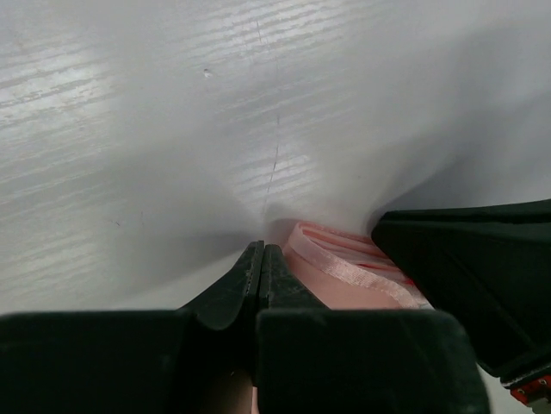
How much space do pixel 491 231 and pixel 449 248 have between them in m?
0.019

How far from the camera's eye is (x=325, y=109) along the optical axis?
0.477 ft

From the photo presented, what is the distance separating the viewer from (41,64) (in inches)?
4.20

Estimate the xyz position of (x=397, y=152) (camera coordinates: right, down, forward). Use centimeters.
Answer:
(5.9, -3.0, 16.7)

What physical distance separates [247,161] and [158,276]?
0.064 m

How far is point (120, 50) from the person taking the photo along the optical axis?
11.2 centimetres

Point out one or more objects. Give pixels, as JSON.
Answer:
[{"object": "pink cloth", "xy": [341, 259]}]

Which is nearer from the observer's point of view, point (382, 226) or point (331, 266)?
point (331, 266)

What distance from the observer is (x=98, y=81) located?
0.372ft

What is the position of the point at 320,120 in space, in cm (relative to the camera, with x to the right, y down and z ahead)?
(1.9, -4.0, 14.6)

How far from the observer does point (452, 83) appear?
0.531ft

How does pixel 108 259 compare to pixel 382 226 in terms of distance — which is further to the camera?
pixel 382 226

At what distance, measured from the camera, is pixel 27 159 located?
11.5 centimetres

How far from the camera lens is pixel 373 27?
138 millimetres

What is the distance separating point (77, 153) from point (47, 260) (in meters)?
0.045

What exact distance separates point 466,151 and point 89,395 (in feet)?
0.655

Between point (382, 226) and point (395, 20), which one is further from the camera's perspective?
point (382, 226)

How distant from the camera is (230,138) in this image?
5.36 inches
